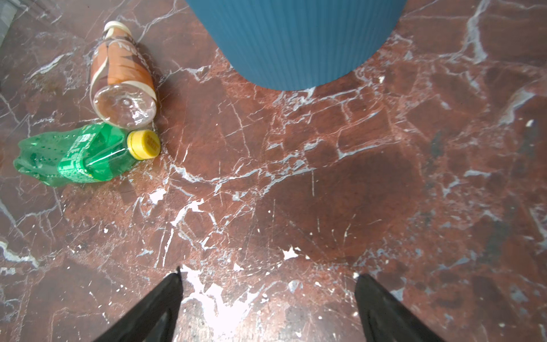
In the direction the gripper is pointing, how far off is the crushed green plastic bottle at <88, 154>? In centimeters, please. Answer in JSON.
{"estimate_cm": 12.9}

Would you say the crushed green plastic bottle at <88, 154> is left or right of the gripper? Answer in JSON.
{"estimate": "left"}

